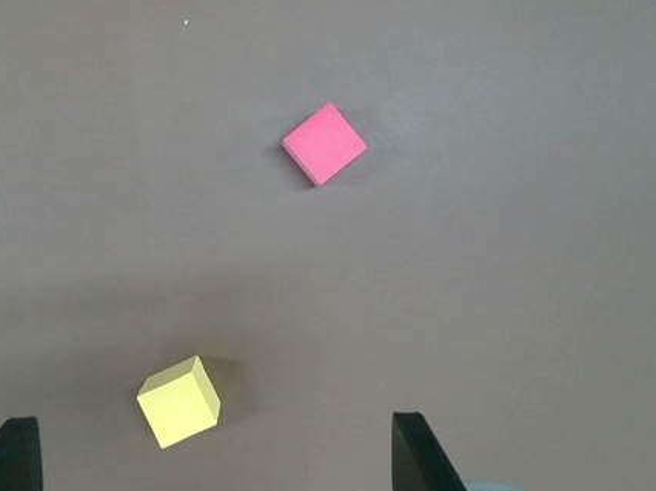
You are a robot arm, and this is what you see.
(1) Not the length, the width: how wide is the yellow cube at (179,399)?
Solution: It measures about 7.2 cm.
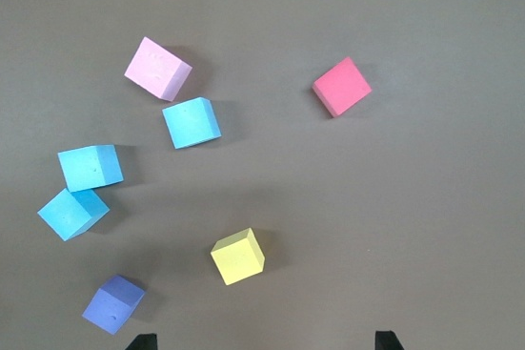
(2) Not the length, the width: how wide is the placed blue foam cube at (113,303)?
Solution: It measures about 6.3 cm.
